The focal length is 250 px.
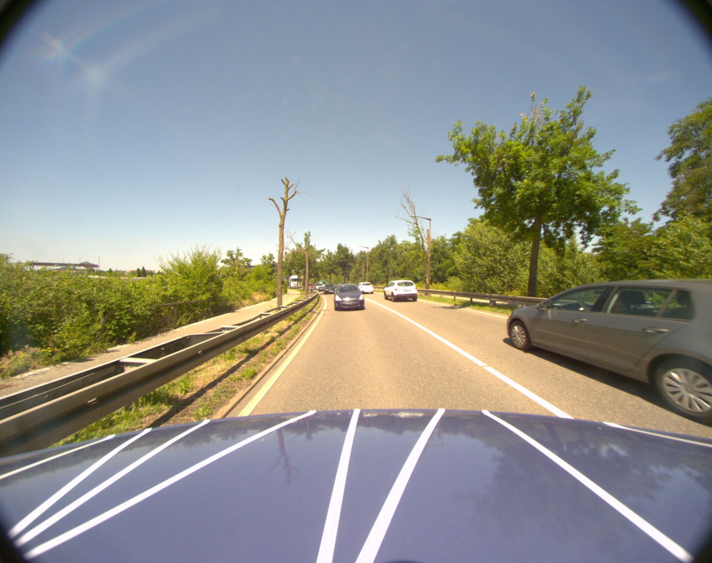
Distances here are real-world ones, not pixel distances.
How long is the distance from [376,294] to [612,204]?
21881 millimetres

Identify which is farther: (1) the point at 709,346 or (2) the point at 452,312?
(2) the point at 452,312

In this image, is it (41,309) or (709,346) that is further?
(41,309)

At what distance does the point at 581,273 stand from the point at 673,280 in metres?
3.89

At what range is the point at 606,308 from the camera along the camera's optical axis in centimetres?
351

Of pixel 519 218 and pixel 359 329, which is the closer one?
pixel 359 329

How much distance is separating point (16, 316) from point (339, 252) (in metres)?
52.4

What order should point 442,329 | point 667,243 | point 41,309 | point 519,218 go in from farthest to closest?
point 667,243 → point 519,218 → point 442,329 → point 41,309

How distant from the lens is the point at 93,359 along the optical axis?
15.1ft

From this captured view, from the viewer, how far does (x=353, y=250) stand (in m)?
57.2

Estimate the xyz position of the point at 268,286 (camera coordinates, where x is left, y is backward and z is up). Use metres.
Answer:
(8.50, -23.84, -0.24)

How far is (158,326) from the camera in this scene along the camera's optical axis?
23.0 feet

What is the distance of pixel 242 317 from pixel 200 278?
2302 millimetres

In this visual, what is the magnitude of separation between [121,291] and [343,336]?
562cm

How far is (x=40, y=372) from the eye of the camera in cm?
390

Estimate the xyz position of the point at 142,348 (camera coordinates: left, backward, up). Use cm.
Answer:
(488, -569, -145)

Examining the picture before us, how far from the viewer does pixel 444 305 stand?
1557cm

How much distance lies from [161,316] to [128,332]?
3335 millimetres

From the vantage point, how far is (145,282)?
8452mm

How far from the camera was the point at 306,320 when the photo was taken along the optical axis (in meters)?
10.3

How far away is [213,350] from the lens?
3496mm

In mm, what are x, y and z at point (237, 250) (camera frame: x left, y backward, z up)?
(17335, -36238, 4915)

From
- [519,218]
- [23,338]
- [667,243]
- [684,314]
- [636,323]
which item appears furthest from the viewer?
[667,243]
